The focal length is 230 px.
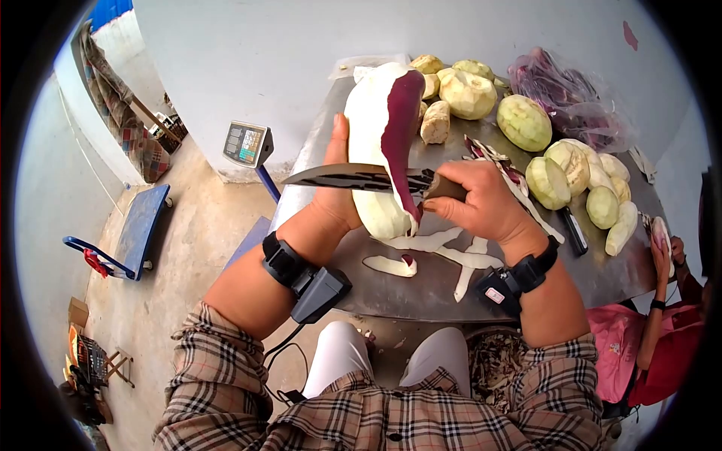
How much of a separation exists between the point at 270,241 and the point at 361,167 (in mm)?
125

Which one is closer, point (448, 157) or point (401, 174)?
point (401, 174)

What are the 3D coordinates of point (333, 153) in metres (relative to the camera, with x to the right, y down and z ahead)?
(-0.031, -0.068, 0.212)

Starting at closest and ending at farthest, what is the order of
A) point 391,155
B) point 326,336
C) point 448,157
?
point 391,155 → point 448,157 → point 326,336

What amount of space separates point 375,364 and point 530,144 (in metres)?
0.97

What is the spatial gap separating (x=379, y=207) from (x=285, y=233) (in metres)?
0.10

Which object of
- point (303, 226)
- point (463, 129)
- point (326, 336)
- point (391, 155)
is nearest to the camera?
point (391, 155)

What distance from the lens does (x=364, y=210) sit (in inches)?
8.63

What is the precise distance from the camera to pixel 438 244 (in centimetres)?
30.0

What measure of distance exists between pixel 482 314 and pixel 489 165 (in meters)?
0.18

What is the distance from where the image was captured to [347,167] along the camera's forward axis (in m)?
0.19

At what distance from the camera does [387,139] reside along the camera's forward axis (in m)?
0.20

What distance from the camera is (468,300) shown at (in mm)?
264

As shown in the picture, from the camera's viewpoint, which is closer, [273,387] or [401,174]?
[401,174]

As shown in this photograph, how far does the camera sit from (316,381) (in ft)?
1.53

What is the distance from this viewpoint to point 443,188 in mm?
218

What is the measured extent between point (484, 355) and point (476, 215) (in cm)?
87.1

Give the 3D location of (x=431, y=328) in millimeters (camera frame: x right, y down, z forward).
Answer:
(305, 481, 962)

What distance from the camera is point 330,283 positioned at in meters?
0.22

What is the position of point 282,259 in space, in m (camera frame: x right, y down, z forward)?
(-0.083, 0.034, 0.216)

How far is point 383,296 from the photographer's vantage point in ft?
0.89

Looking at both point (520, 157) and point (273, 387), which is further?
point (273, 387)

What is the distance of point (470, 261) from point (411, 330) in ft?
2.65
